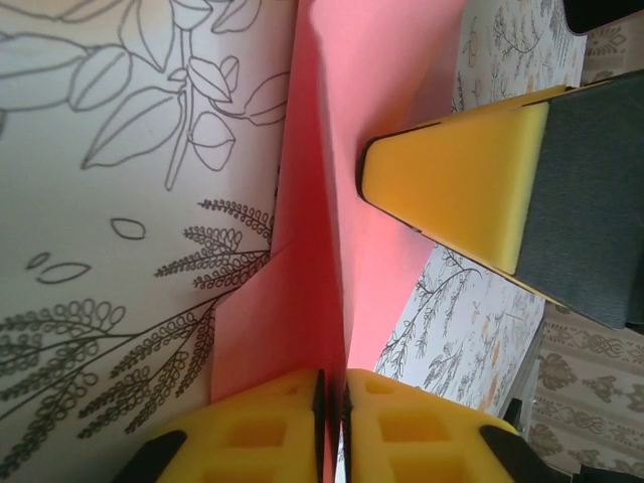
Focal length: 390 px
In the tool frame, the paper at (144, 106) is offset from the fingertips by three centimetres left, six centimetres up and one centimetre back.
